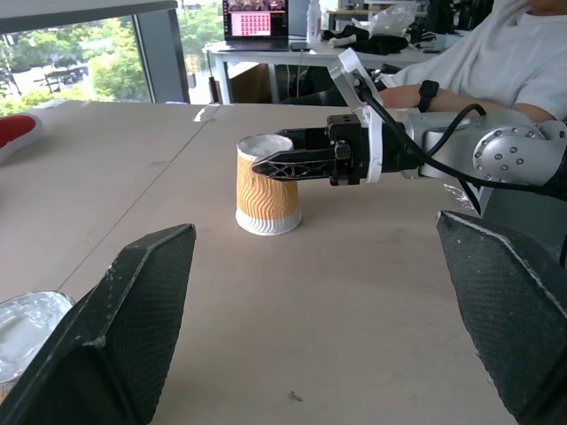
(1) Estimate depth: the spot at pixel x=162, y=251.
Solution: 0.079 m.
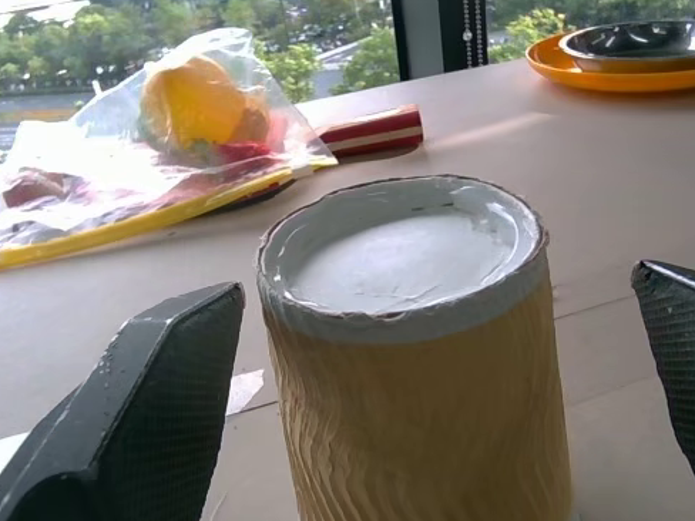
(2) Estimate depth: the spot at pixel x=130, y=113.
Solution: 0.436 m.
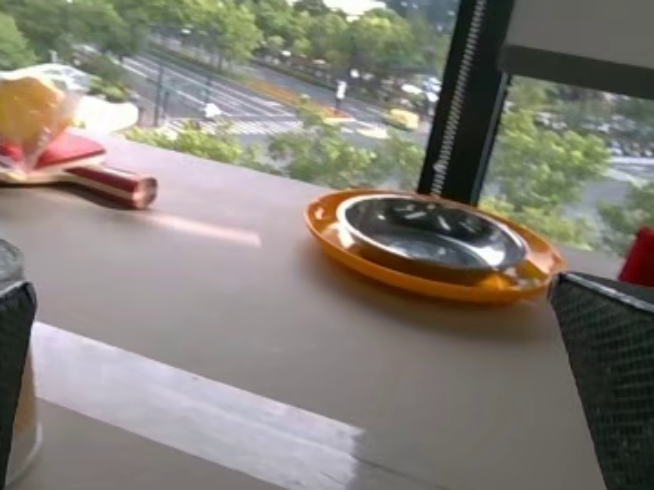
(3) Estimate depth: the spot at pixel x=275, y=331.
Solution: 0.424 m.
